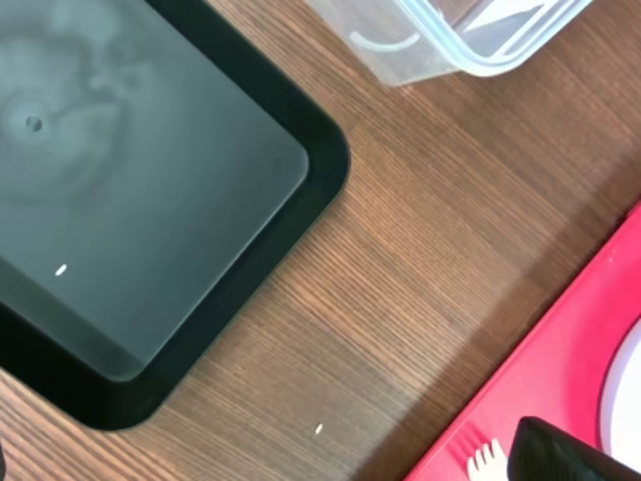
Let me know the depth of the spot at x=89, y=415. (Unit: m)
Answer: about 0.246 metres
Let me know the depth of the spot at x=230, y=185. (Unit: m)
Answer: about 0.278 metres
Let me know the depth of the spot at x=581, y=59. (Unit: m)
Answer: about 0.330 metres
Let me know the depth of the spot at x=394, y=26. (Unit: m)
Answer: about 0.226 metres
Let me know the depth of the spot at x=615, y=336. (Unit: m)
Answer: about 0.357 metres
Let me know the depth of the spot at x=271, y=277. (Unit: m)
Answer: about 0.284 metres
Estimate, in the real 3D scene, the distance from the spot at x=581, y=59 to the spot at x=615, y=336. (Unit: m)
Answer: about 0.174 metres
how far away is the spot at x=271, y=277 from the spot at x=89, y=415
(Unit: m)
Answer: about 0.116 metres
